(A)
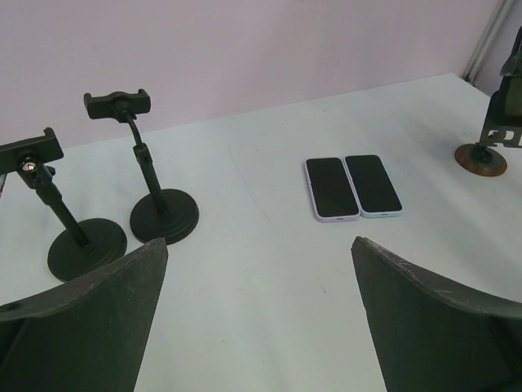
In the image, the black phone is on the right.
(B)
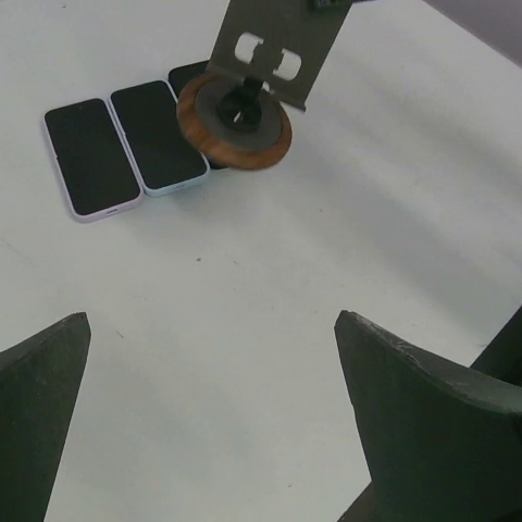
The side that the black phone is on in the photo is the left.
